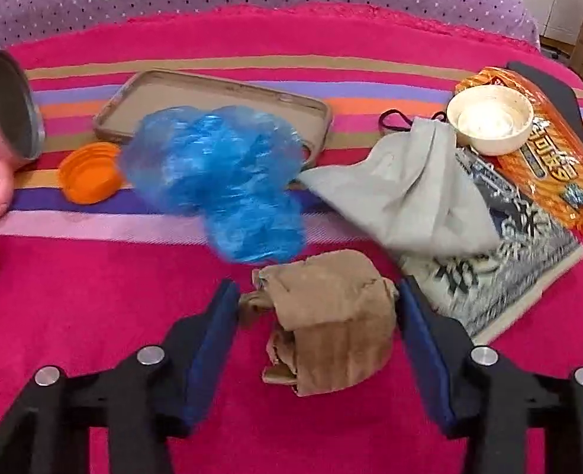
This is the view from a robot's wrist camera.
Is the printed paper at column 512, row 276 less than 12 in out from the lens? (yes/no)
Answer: Yes.
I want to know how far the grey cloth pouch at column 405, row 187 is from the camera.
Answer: About 15.3 cm.
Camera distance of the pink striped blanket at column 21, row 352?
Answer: About 12.1 cm.
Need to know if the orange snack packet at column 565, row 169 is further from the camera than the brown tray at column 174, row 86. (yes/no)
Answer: No.
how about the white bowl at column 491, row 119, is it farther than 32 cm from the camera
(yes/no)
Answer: No.
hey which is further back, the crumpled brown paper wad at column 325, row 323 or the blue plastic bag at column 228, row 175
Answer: The blue plastic bag.
